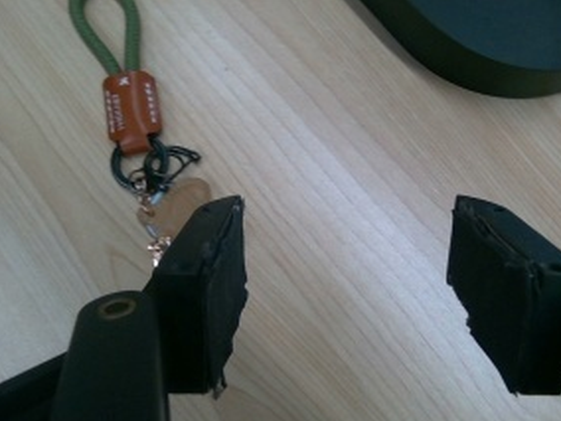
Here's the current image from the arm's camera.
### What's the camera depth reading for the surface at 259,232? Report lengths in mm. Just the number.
205

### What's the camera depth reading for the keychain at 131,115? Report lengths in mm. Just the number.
207

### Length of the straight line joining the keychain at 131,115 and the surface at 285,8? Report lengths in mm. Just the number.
99

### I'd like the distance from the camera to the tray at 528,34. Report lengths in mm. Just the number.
218

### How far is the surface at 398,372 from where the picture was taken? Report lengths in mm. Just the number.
190

